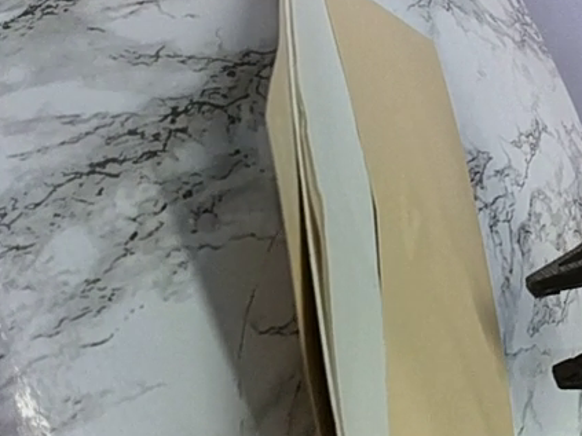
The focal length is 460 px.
Looking at the spot at pixel (387, 101) and the spot at pixel (212, 372), what sits nearer the lens is the spot at pixel (212, 372).
Of the spot at pixel (518, 134) and the spot at pixel (59, 55), the one in front from the camera's view is the spot at pixel (59, 55).
The spot at pixel (529, 186) is at a depth of 0.27 m.
The spot at pixel (428, 158) lies at roughly 0.19 m from the camera.
The depth at the spot at pixel (515, 311) is 0.21 m.
